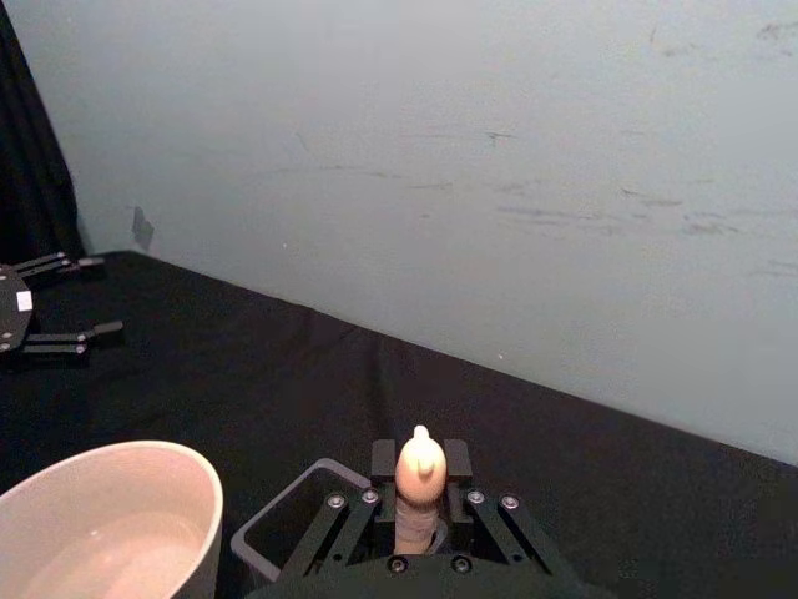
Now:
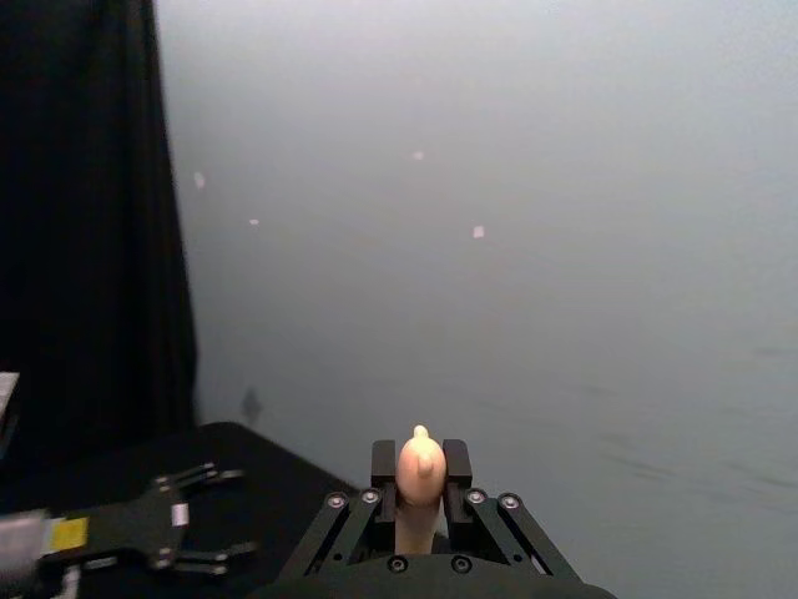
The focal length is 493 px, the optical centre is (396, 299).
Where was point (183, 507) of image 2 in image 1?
[26, 294]
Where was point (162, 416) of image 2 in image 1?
[44, 252]
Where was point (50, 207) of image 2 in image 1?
out of view
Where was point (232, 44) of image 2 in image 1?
out of view
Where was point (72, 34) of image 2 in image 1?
out of view
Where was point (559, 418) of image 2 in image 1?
[457, 175]
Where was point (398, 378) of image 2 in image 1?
[289, 164]
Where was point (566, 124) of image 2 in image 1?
out of view
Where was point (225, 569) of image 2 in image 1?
[86, 347]
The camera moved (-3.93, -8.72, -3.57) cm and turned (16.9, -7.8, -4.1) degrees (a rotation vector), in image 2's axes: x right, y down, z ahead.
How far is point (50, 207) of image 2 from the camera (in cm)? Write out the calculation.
Match in image 1: out of view, so can't triangulate
Estimated depth ≈ 86.5 cm
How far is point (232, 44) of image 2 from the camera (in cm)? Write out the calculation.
Match in image 1: out of view, so can't triangulate
Estimated depth ≈ 76.8 cm
